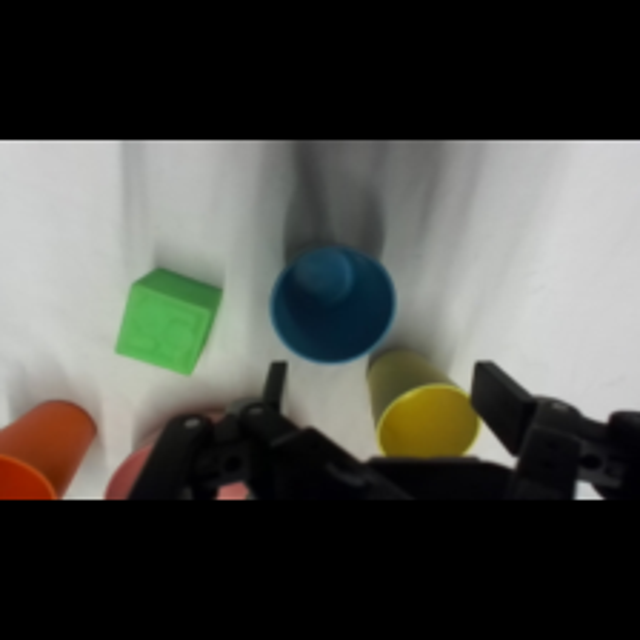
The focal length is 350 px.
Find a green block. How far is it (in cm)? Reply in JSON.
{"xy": [167, 324], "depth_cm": 24.5}
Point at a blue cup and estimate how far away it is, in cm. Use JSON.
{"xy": [332, 304], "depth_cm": 29.4}
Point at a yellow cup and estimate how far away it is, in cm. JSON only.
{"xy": [418, 412], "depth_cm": 31.8}
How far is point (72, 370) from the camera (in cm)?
30.5
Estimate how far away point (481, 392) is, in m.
0.141
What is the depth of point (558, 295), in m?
0.312
